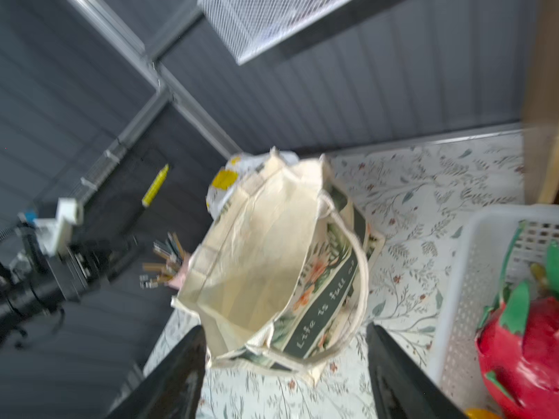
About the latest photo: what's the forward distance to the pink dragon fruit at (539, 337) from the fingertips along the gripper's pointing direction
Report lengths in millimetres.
84 millimeters
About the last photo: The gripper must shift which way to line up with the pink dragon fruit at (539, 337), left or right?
Right
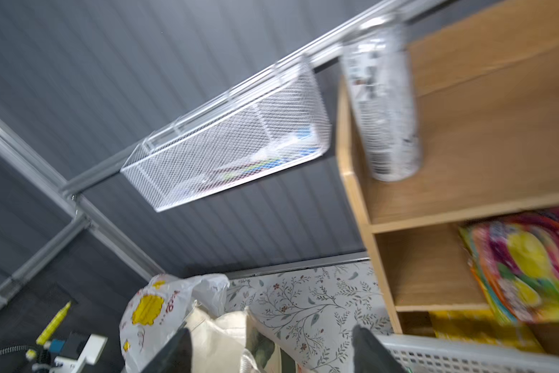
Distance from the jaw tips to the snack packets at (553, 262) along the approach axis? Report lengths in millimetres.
143 millimeters
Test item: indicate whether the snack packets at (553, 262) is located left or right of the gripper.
Right
